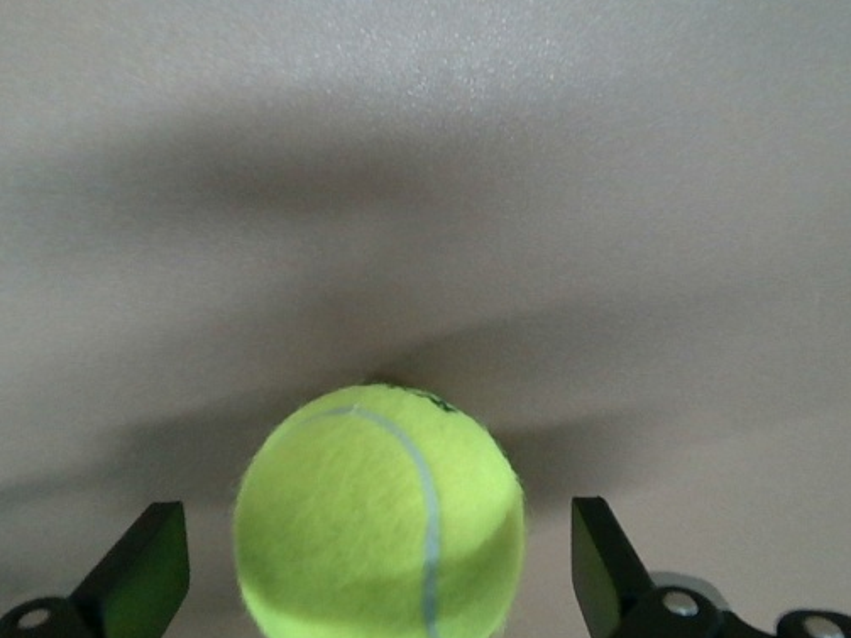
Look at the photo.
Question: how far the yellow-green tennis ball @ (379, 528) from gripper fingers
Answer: Approx. 36 millimeters

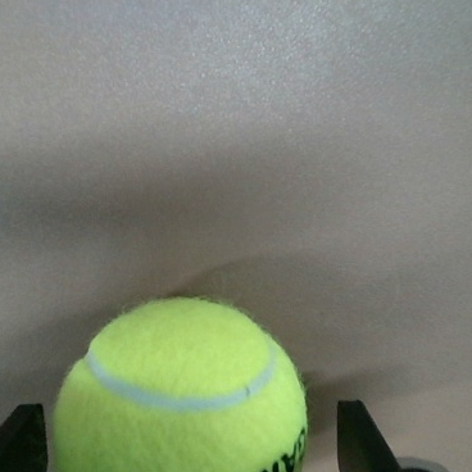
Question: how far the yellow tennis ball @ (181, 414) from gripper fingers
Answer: Approx. 57 millimeters

